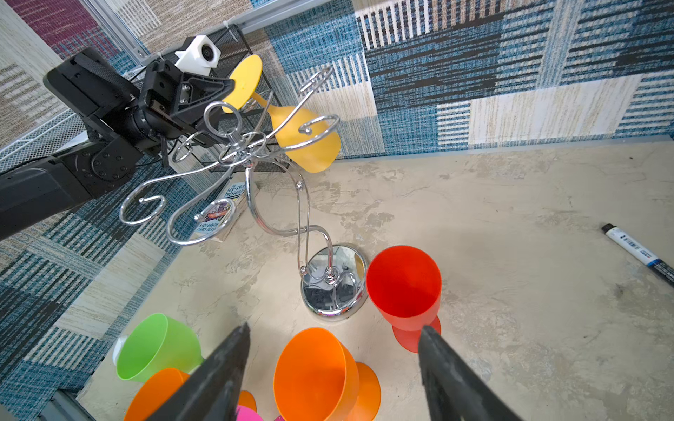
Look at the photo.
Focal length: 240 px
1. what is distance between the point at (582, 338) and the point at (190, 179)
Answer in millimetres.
Just about 1021mm.
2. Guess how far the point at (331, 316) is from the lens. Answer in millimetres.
Looks like 431mm.
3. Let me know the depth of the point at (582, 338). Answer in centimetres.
Depth: 31.1cm.
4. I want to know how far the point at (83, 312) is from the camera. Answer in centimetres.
Approximately 60.8cm.
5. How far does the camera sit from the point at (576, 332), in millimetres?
316mm from the camera.
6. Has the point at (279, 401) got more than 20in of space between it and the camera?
No.
